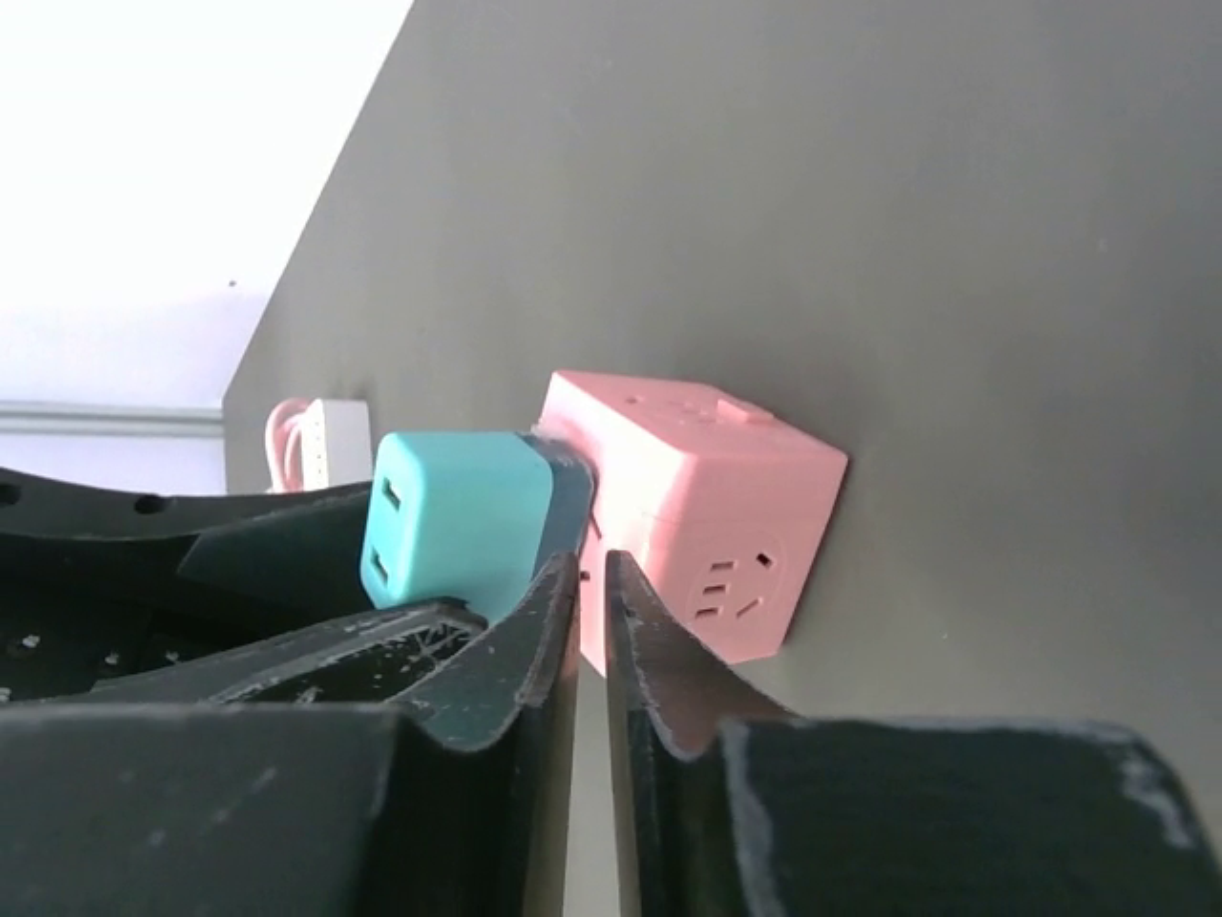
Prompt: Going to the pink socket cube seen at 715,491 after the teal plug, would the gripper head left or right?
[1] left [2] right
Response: [2]

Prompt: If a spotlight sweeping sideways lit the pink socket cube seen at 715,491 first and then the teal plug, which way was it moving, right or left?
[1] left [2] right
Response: [1]

